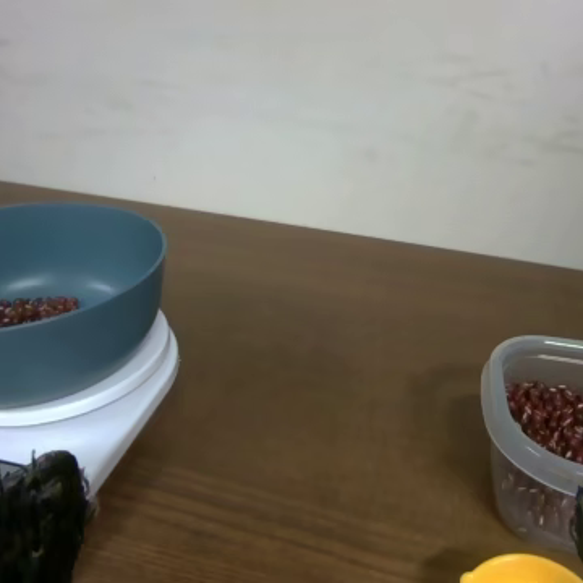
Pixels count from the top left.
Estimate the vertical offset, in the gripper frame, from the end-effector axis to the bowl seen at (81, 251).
Move the gripper 2.5 in down.

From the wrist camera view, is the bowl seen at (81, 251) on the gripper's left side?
Yes.

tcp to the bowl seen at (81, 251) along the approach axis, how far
Roughly 11.5 in ahead of the tips.

